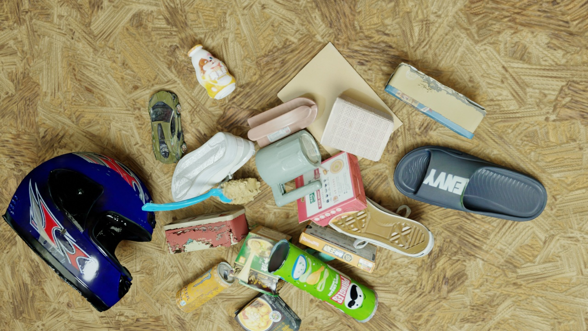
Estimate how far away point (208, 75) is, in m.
0.805
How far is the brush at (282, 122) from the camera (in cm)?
81.2
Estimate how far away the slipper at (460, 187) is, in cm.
74.4
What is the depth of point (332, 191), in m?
0.784
